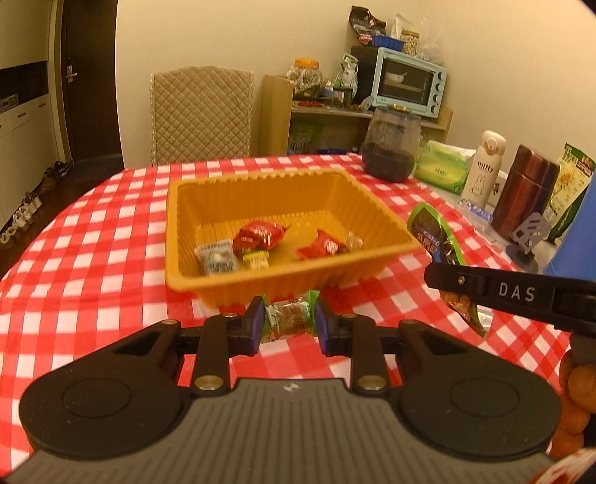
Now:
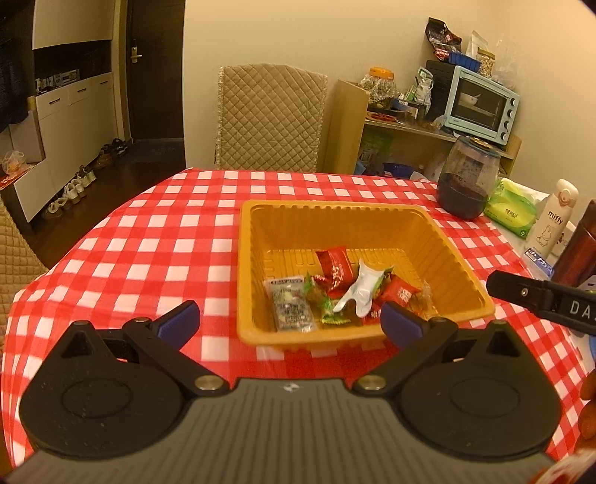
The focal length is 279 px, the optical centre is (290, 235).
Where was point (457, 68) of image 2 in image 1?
[380, 49]
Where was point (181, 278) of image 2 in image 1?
[121, 259]
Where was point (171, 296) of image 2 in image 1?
[113, 275]
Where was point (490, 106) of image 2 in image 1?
[417, 82]
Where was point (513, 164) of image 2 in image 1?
[446, 135]
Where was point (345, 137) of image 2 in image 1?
[275, 128]
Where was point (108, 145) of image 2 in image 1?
[51, 169]
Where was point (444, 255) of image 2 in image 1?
[367, 205]
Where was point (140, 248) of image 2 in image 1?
[84, 241]
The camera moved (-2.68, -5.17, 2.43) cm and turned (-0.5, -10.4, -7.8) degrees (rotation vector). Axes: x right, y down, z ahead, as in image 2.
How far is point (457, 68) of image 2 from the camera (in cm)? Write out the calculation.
Same point in image 1: (380, 49)
Lens distortion: too large to triangulate
Depth by eye ~ 87.0 cm
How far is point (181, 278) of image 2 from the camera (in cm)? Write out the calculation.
Same point in image 1: (121, 259)
Lens distortion: too large to triangulate
Depth by eye ~ 32.9 cm
